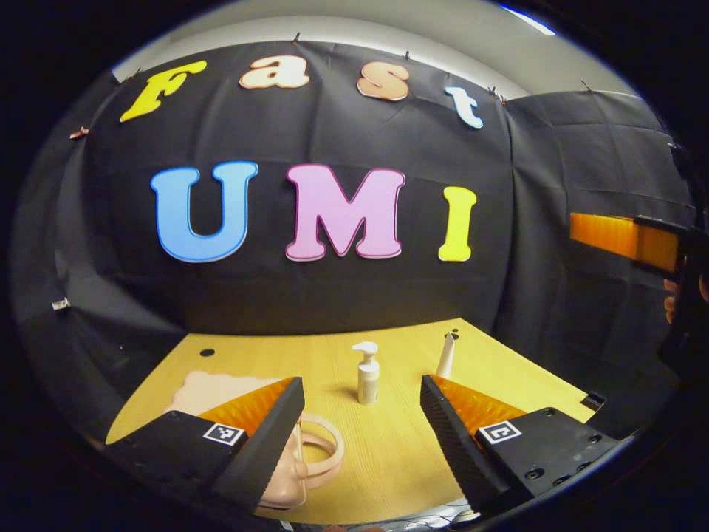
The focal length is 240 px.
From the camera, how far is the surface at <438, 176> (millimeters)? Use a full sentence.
The camera is separated from the surface at <438, 176> by 739 millimeters.

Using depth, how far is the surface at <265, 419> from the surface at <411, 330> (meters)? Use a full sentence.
The estimated distance from the surface at <411, 330> to the surface at <265, 419> is 0.818 meters.

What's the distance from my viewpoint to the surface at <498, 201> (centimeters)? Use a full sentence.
In this image, the depth of the surface at <498, 201> is roughly 82.4 centimeters.

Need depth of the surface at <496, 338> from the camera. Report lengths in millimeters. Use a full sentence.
The z-distance from the camera to the surface at <496, 338> is 963 millimeters.

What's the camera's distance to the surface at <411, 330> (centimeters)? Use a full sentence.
The distance from the camera to the surface at <411, 330> is 83.6 centimeters.

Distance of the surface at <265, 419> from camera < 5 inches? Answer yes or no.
yes

